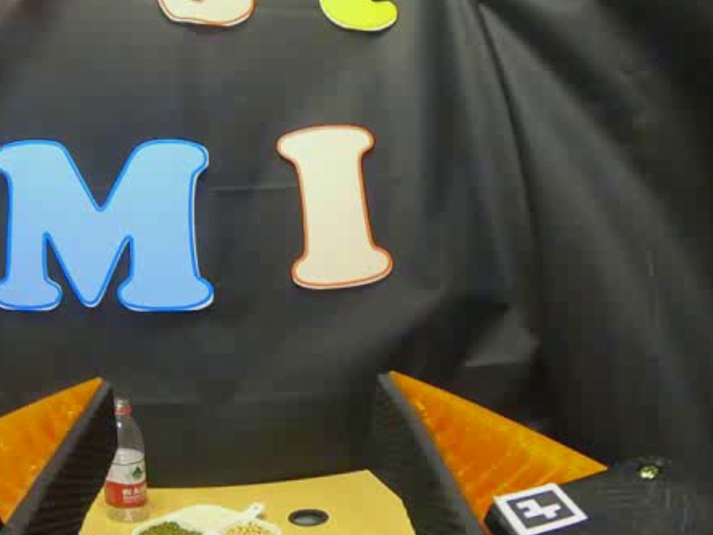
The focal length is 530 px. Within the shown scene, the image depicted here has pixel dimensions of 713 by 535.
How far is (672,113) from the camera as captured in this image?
0.565 meters

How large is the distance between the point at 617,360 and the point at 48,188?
0.879 meters

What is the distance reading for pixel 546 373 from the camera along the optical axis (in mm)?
761

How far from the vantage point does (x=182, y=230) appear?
0.754 metres

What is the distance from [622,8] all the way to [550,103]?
0.214 m

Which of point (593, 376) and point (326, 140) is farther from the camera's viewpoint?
point (326, 140)

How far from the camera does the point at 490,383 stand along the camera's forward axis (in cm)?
79.7

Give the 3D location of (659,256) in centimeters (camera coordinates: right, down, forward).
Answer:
(40.1, 0.5, 59.7)

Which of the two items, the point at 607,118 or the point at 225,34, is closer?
the point at 607,118

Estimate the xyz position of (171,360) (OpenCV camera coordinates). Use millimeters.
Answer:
(-273, 170, 744)

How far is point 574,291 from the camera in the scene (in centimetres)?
70.4

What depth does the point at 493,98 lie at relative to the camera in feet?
2.763

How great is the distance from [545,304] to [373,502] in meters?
0.412

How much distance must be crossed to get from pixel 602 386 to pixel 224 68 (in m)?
0.830

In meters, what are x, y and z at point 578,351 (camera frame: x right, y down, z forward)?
(0.325, 0.147, 0.695)

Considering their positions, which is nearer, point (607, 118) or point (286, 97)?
point (607, 118)

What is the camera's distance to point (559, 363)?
730 millimetres

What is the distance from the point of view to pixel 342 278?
0.813m

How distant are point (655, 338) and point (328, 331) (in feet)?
1.597

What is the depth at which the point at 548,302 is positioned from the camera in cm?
75.1

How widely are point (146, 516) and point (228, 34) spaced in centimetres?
90.6
